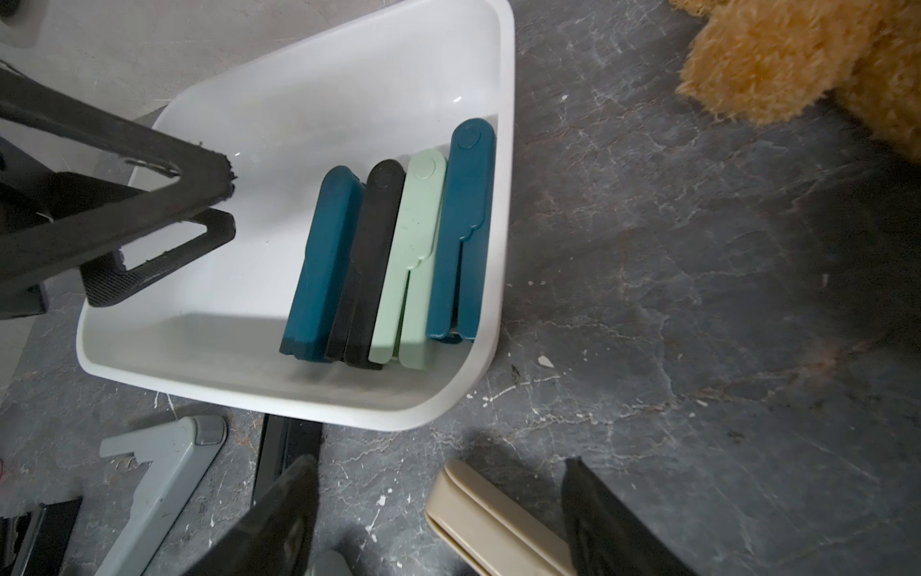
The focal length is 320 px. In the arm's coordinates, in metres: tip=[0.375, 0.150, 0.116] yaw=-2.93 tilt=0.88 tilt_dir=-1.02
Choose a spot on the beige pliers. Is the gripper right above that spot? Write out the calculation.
Beige pliers: at (492, 519)
Where the gripper would land: (512, 444)
Offset right in the image ≈ -0.005 m
Offset up in the image ≈ -0.029 m
Image right, in the arm's axes = (cos(yaw), sin(yaw)) = (cos(-2.93), sin(-2.93)) = (-0.978, -0.210)
Image up, in the arm's axes = (-sin(yaw), cos(yaw)) = (0.210, -0.978)
Move = offset right × image right + offset up × image up = -0.005 × (-0.978, -0.210) + (-0.029) × (0.210, -0.978) = (-0.001, 0.029) m
Goal = tip + move = (0.375, 0.150) + (-0.001, 0.029) = (0.374, 0.179) m
Distance to move = √((-0.001)² + 0.029²) = 0.029 m
Lined up (within 0.02 m)? 0.029 ≥ 0.02, so no
